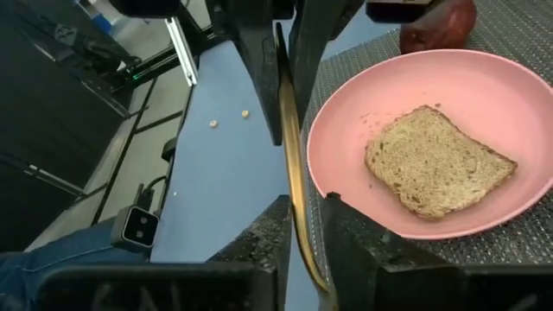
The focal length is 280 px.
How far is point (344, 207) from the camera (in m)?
0.090
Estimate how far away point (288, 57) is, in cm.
14.9
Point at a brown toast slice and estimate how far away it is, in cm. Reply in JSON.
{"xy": [436, 162], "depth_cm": 22.9}
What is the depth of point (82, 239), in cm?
52.0
